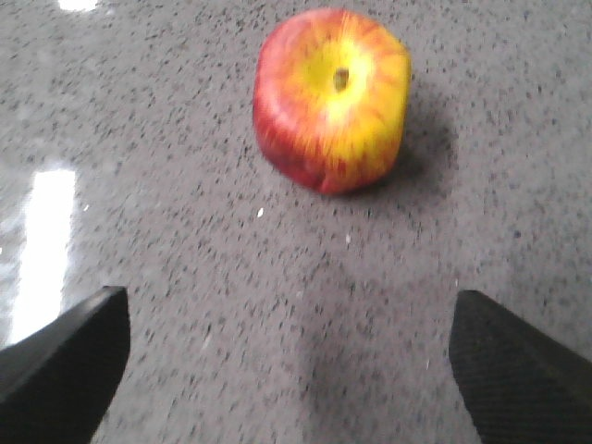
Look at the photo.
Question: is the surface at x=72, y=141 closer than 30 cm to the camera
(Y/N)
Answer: Y

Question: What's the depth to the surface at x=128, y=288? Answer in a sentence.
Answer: From the viewpoint of this photo, the surface at x=128, y=288 is 21.2 cm away.

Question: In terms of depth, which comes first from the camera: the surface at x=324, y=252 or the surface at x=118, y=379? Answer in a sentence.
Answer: Between the surface at x=324, y=252 and the surface at x=118, y=379, the one closer to the camera is the surface at x=118, y=379.

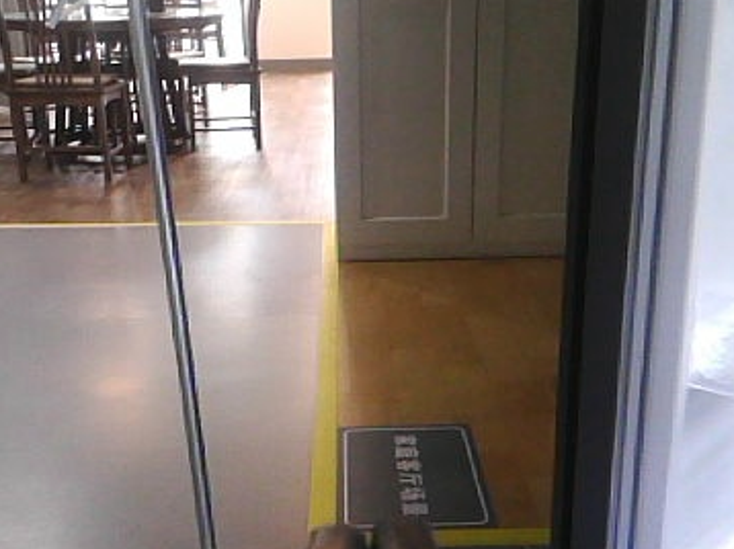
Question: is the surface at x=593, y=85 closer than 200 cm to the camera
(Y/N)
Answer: Y

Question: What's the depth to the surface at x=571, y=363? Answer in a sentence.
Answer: From the viewpoint of this photo, the surface at x=571, y=363 is 89.8 cm away.

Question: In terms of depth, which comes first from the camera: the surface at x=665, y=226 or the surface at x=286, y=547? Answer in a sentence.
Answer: Between the surface at x=665, y=226 and the surface at x=286, y=547, the one closer to the camera is the surface at x=665, y=226.

